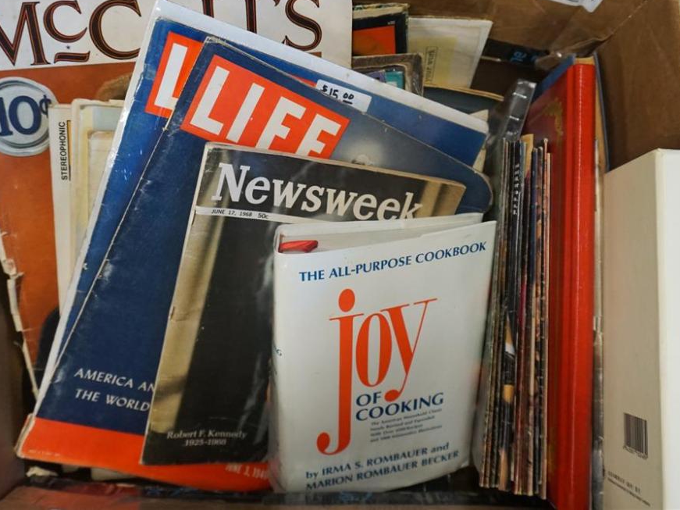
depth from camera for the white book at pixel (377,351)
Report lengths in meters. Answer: 0.569
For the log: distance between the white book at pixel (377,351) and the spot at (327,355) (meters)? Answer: 0.041
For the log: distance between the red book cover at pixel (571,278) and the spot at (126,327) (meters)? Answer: 0.353
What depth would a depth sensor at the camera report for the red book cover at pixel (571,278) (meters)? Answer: 0.542
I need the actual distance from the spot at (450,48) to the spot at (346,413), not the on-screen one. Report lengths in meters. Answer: 0.350
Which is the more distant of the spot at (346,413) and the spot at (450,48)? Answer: spot at (450,48)
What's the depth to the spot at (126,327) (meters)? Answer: 0.583
